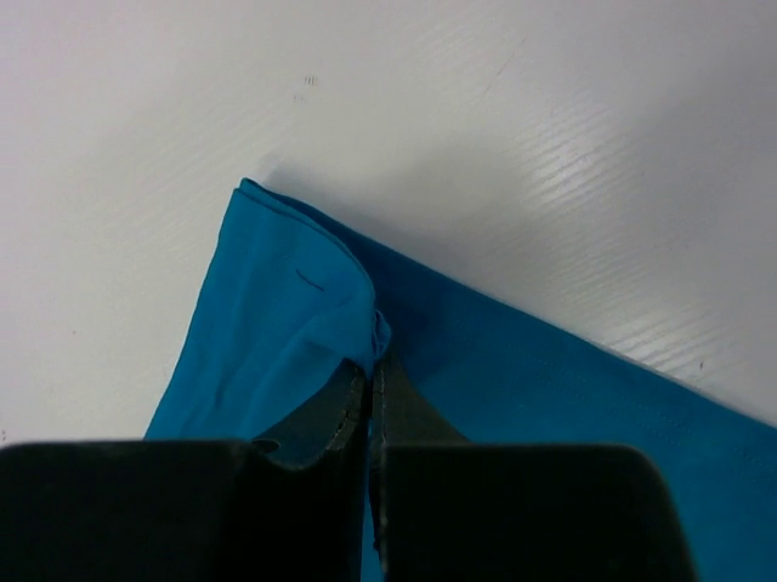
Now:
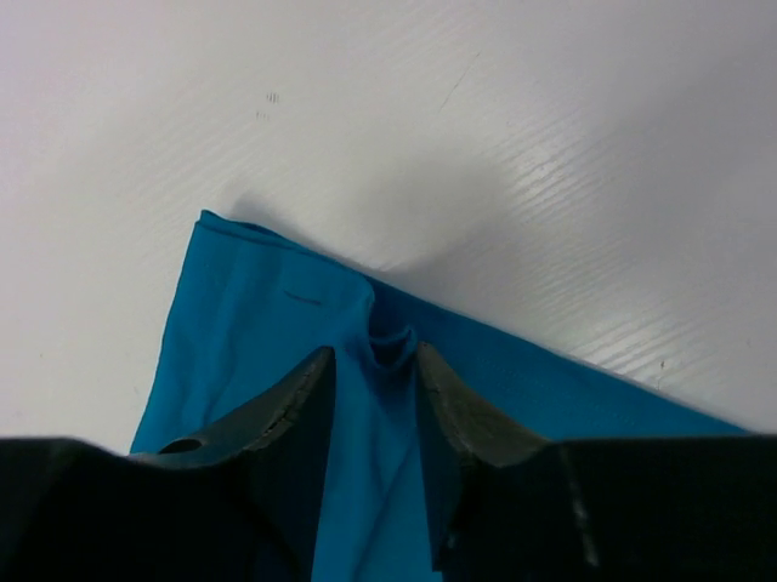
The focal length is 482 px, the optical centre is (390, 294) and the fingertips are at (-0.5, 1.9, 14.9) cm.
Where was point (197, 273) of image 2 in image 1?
[231, 242]
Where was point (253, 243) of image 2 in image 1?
[284, 216]
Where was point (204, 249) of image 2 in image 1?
[240, 217]
